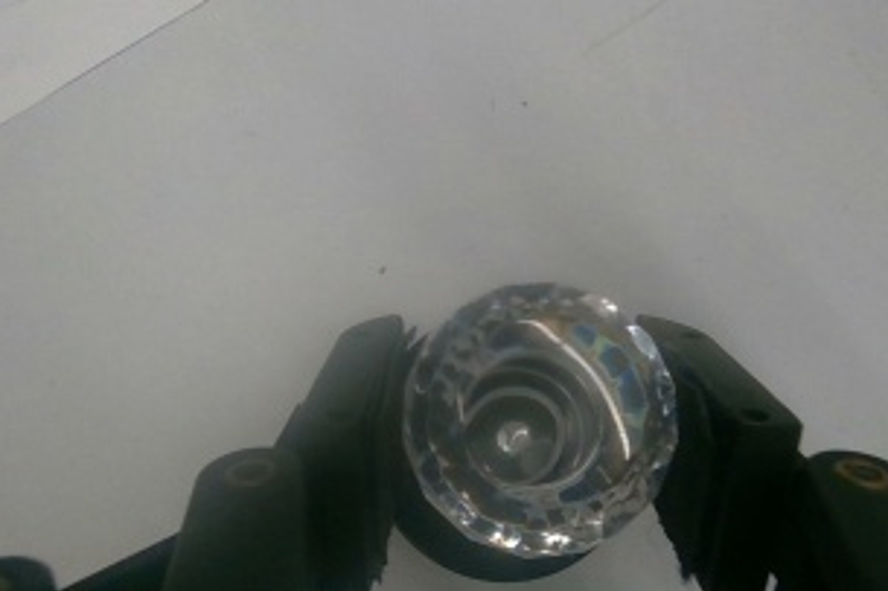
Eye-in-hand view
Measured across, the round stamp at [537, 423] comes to 3.8 centimetres.
